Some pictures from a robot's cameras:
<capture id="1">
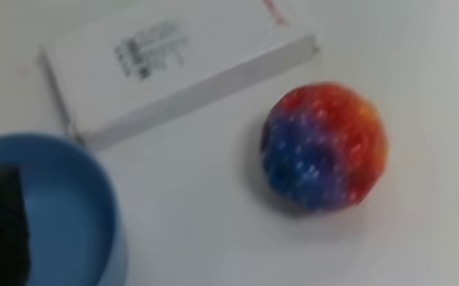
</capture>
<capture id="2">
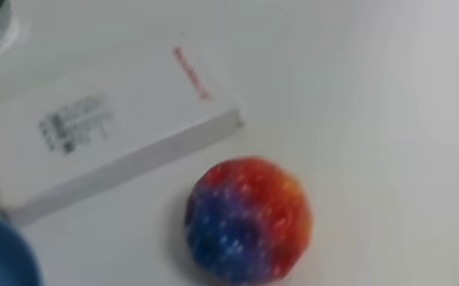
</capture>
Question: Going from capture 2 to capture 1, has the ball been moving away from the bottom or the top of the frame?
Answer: The bottom.

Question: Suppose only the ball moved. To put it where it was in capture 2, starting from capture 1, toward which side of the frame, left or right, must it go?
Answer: Left.

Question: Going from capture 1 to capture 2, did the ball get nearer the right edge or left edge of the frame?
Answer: Left edge.

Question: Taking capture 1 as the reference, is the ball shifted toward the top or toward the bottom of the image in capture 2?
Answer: Toward the bottom.

